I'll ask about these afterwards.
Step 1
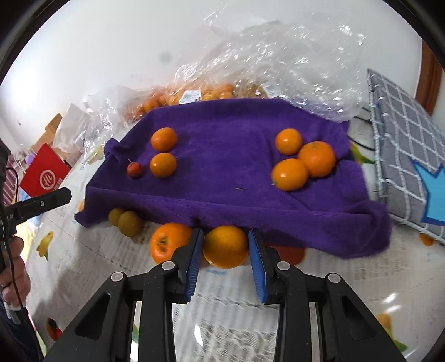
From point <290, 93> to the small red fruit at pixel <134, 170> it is 26.4 cm.
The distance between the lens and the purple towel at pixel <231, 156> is 21.4 cm.
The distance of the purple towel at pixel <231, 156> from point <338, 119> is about 15.7 cm.
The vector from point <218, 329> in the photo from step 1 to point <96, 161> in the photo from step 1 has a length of 38.3 cm.
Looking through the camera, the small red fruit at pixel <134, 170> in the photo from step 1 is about 21.3 cm away.
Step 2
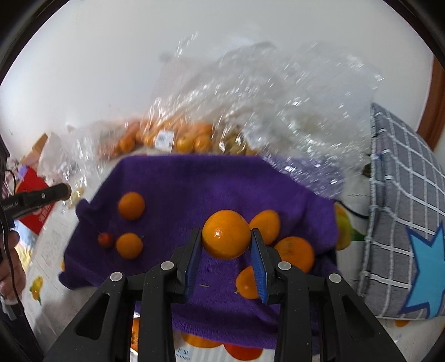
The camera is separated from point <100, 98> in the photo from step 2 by 35.5 cm.
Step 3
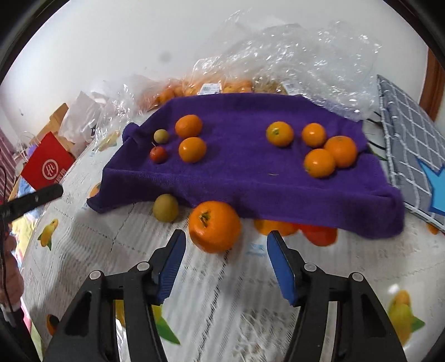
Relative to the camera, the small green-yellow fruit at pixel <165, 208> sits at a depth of 15.5 cm.
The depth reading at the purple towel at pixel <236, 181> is 13.9 cm.
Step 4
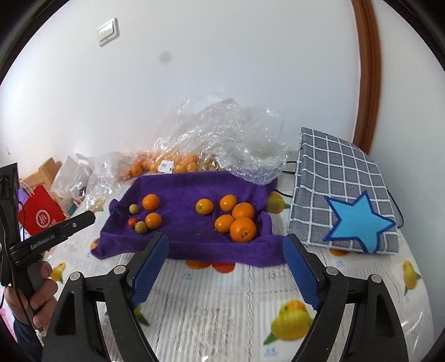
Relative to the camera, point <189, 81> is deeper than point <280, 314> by 24.2 cm.
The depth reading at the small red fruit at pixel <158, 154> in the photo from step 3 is 21.2 cm.
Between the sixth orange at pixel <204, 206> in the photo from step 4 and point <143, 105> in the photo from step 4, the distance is 40.8 cm.
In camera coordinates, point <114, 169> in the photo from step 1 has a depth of 22.4 cm.
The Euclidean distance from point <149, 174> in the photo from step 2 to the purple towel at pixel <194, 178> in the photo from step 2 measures 8.3 cm.
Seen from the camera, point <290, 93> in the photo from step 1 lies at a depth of 23.1 cm.
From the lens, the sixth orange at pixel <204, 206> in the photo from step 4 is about 32.8 cm away.
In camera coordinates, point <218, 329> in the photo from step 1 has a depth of 10.2 cm.
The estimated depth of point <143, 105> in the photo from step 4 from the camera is 47.0 cm.
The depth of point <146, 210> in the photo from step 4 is 37.1 cm.
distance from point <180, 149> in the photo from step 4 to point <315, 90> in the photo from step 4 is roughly 45.6 cm
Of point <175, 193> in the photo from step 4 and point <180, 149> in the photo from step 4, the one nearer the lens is point <175, 193> in the photo from step 4.
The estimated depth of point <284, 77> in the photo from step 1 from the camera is 23.9 cm.
